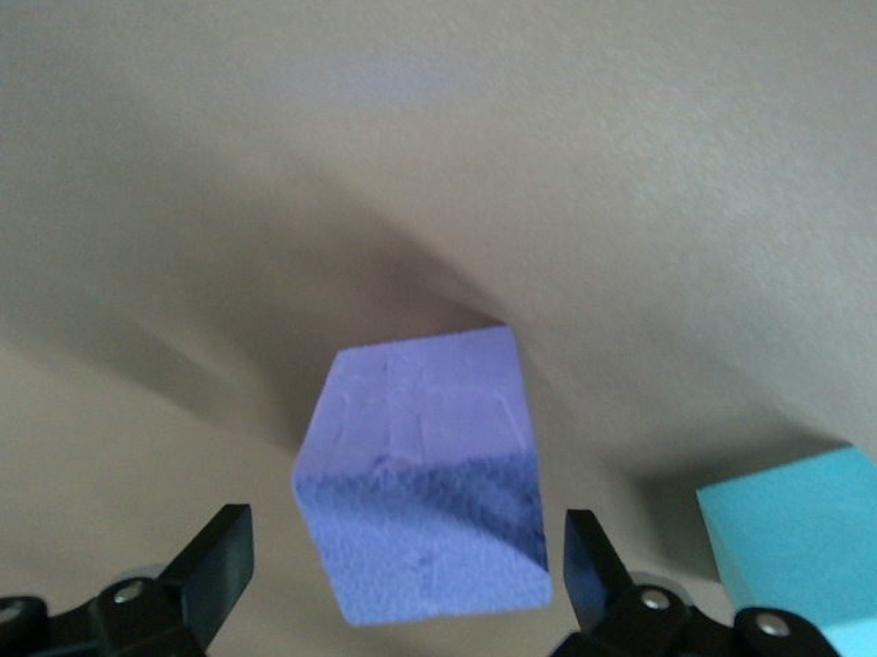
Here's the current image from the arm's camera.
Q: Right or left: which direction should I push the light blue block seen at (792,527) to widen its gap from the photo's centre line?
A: right
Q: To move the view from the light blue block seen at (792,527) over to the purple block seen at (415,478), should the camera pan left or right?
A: left
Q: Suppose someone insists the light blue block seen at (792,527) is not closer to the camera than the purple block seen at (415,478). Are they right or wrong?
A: right
